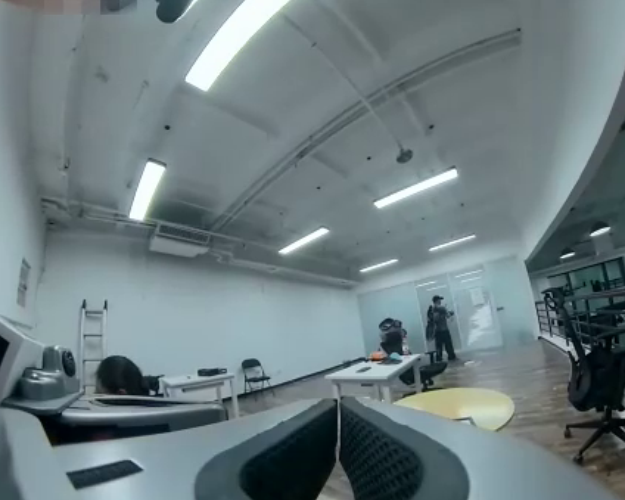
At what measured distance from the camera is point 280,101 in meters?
2.282

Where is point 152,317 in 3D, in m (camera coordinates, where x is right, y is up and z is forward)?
(-2.880, -1.098, 3.484)

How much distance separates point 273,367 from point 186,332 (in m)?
2.124

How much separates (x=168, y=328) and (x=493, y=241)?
7.889 metres

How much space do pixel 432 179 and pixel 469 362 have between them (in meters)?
3.998

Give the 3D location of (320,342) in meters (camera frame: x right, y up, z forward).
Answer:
(0.197, -2.649, 6.041)

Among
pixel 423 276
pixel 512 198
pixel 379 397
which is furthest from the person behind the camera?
pixel 423 276

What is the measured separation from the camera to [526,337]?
3.962 meters

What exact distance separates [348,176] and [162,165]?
2830 millimetres

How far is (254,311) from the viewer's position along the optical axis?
5.001 meters

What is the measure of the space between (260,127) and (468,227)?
5887 mm

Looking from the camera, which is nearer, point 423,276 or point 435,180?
point 435,180

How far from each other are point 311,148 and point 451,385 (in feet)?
13.301

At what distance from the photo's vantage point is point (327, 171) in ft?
12.280

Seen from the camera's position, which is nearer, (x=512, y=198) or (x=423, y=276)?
(x=512, y=198)

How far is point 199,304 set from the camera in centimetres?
420.1

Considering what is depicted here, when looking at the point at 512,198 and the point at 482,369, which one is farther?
the point at 512,198

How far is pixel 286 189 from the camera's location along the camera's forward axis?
4.093m

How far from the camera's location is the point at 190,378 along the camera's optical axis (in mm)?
2336

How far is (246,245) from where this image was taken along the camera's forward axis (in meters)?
5.138

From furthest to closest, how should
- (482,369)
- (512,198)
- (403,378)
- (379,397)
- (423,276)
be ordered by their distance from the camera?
(423,276), (512,198), (482,369), (403,378), (379,397)

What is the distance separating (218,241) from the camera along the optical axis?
4.375 m

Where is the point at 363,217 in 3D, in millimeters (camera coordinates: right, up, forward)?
(1207, 799, 5330)
